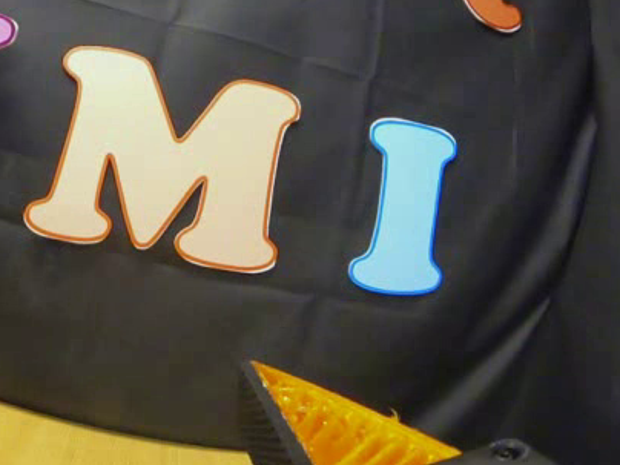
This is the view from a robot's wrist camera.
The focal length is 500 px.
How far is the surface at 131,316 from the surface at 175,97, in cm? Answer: About 37.6 centimetres
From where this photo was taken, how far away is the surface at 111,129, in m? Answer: About 0.637 metres
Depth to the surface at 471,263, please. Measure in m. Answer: About 0.876 metres
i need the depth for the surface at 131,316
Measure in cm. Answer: About 67.4 centimetres
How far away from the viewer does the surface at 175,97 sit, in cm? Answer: About 67.6 centimetres
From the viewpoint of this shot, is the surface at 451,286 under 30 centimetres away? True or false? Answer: False
